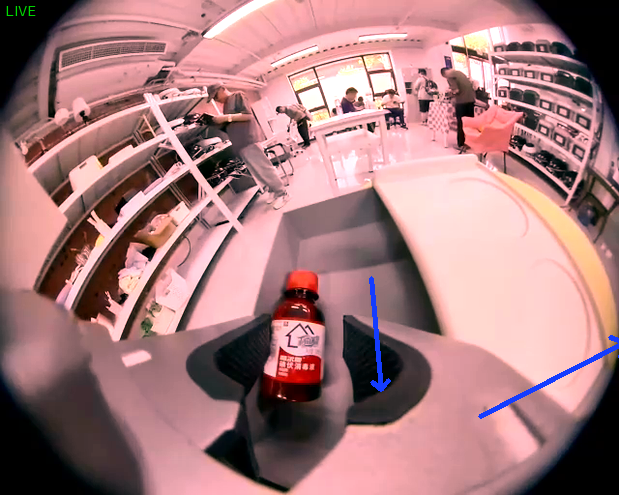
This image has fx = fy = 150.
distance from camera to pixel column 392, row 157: 1.92 m
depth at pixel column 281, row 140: 3.51 m
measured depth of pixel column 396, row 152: 2.02 m
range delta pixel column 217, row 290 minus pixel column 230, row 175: -0.51 m
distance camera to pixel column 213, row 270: 1.49 m
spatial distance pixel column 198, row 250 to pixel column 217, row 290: 0.67 m
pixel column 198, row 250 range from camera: 1.58 m
